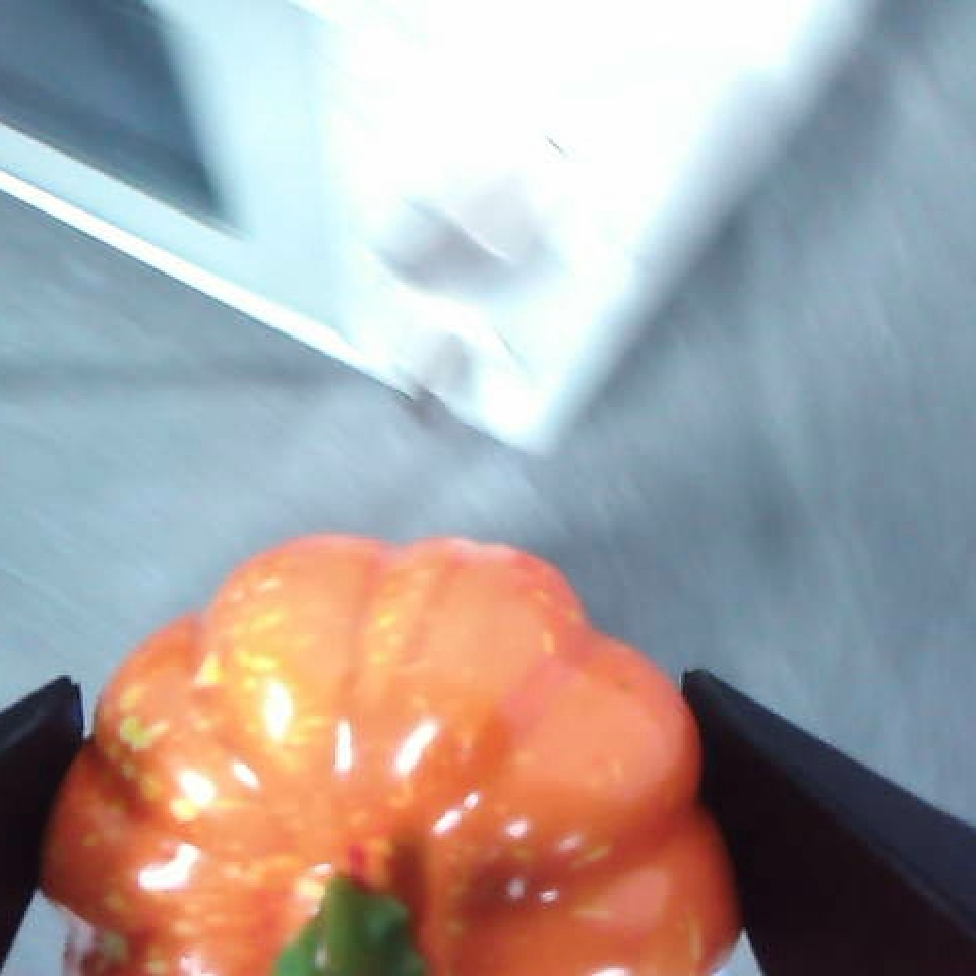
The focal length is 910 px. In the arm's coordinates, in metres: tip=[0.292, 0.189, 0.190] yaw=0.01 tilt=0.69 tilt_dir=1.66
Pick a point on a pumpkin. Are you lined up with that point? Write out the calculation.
Pumpkin: at (393, 781)
Going straight down, the gripper lands at: (387, 705)
Offset right in the image ≈ 0.002 m
Offset up in the image ≈ -0.010 m
Image right, in the arm's axes = (cos(yaw), sin(yaw)) = (cos(0.01), sin(0.01)) = (1.000, 0.010)
Image up, in the arm's axes = (-sin(yaw), cos(yaw)) = (-0.010, 1.000)
Move = offset right × image right + offset up × image up = 0.002 × (1.000, 0.010) + (-0.010) × (-0.010, 1.000) = (0.002, -0.010) m
New position = tip + move = (0.292, 0.189) + (0.002, -0.010) = (0.294, 0.179) m
Distance to move = √(0.002² + (-0.010)²) = 0.010 m
Lined up (within 0.02 m)? 0.010 < 0.02, so yes
